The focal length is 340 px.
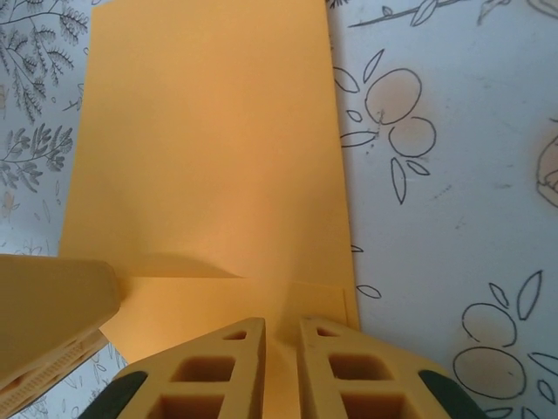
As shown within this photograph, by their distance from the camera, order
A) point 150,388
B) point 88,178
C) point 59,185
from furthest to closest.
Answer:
point 59,185 > point 88,178 > point 150,388

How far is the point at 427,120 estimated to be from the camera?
7.2cm

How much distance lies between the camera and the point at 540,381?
6.5 centimetres

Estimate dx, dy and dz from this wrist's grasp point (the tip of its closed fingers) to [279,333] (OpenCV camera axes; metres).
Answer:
(-0.001, 0.001, 0.004)

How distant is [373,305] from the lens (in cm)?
8.3

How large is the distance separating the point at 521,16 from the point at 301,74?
0.046 m

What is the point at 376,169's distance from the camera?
7.9 centimetres

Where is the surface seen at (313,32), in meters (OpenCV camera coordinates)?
(0.008, -0.043, 0.084)

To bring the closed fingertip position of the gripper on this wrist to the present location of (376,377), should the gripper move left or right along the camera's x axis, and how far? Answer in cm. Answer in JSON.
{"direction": "right", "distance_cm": 2.0}

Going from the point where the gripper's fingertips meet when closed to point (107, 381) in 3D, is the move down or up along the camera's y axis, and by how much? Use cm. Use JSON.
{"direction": "down", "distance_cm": 4.9}

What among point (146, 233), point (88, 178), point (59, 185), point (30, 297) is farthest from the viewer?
point (59, 185)

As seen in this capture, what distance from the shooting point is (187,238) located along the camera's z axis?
0.115 meters

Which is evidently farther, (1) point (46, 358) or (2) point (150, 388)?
(1) point (46, 358)

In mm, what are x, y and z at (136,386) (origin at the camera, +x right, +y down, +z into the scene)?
(-25, 31, 60)

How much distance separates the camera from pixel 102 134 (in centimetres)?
14.1

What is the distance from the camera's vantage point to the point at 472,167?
0.224 feet

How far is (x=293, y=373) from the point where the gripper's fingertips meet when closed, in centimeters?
1.3

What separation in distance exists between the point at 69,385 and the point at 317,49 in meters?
0.213

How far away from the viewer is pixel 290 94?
90mm

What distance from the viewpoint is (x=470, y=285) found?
0.231ft

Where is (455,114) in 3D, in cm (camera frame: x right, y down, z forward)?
(3.6, -1.9, 6.9)

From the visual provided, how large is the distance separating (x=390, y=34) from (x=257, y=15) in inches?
1.49

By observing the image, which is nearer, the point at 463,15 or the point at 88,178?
the point at 463,15

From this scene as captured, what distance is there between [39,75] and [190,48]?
11.6 centimetres

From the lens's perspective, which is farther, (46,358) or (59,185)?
(59,185)
